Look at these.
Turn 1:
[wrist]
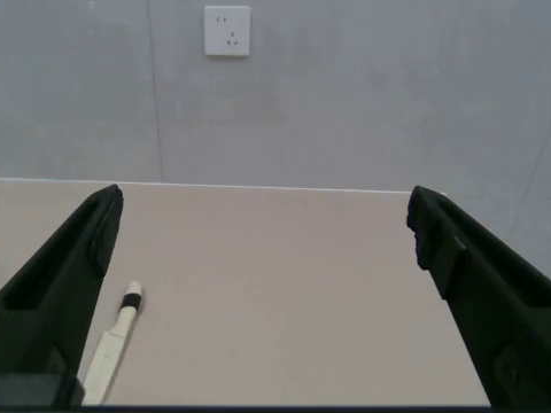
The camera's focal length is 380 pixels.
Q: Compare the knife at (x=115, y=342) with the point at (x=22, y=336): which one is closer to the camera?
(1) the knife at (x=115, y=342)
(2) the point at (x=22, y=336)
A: (2)
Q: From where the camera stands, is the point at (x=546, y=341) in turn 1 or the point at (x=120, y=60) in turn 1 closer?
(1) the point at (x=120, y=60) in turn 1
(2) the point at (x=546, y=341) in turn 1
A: (2)
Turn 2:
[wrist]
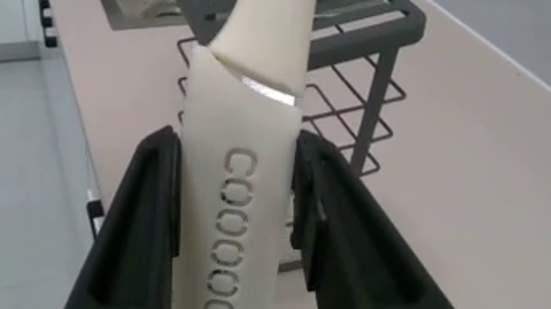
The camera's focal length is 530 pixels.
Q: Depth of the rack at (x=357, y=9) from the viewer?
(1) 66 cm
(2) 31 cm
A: (2)
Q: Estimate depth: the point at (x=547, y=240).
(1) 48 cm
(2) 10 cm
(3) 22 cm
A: (1)
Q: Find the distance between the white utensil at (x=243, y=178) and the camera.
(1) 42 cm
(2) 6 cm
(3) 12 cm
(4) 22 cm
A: (3)
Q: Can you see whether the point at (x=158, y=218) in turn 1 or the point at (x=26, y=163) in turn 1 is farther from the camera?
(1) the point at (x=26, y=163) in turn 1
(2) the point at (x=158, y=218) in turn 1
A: (1)
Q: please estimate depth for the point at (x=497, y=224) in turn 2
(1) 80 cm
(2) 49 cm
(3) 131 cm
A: (2)
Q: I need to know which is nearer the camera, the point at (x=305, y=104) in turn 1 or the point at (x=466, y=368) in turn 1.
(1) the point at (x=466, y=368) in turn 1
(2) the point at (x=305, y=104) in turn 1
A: (1)
